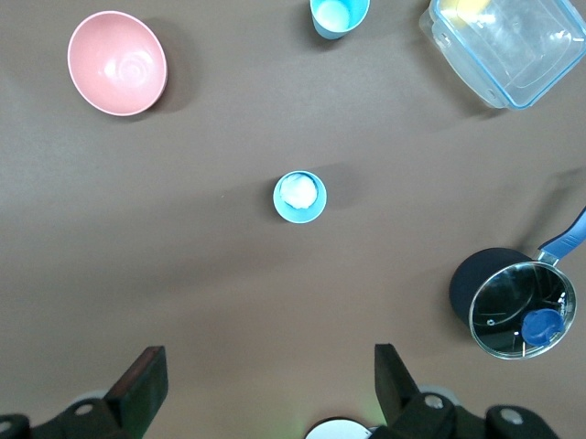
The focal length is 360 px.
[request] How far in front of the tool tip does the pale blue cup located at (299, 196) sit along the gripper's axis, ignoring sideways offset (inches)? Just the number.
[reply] 16.3
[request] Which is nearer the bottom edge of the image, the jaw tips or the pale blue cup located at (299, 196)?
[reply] the jaw tips
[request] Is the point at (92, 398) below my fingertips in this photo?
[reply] yes
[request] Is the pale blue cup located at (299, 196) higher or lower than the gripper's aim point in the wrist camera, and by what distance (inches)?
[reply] up: 2.0
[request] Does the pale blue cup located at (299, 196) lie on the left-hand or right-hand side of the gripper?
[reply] right
